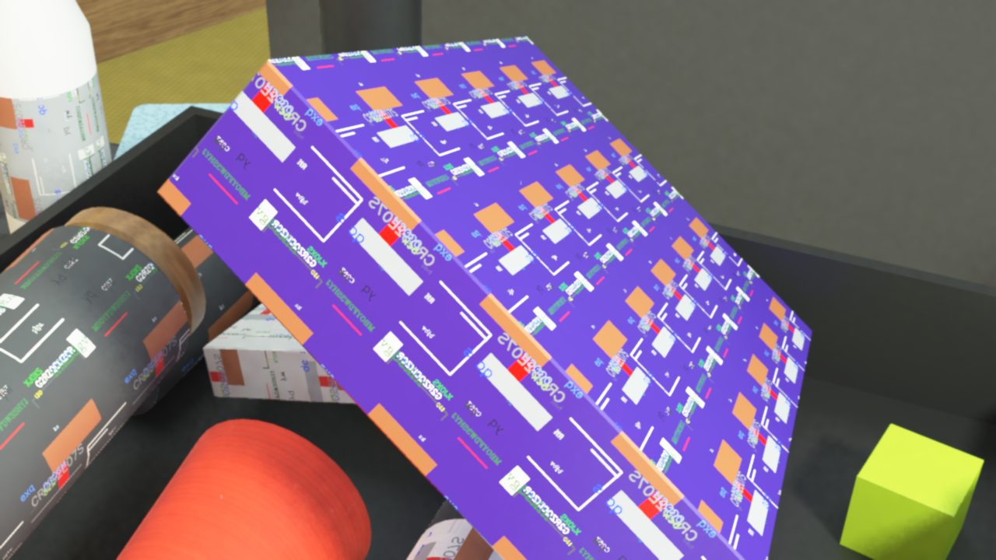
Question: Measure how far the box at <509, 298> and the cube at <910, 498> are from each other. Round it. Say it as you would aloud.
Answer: twenty-four centimetres

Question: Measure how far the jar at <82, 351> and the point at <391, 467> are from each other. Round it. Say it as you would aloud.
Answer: sixteen centimetres

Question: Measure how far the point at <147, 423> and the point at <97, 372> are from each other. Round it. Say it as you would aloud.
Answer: twelve centimetres

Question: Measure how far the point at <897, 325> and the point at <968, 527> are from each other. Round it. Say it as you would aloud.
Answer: ten centimetres

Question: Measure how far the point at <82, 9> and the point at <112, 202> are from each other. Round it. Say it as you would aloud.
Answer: two hundred sixty centimetres

